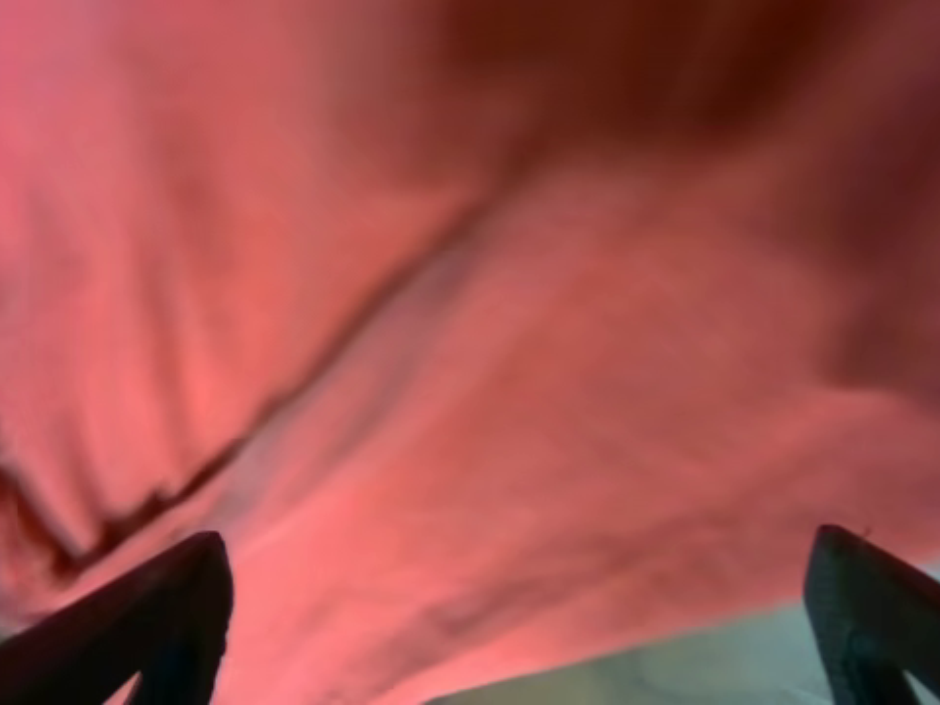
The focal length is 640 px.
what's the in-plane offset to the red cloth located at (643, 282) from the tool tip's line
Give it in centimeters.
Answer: Right: 2.6 cm and up: 3.0 cm
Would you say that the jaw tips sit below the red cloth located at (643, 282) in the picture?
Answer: Yes
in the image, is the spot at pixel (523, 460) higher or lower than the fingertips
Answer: Higher
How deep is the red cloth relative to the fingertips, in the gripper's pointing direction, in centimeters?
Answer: 5.2 cm
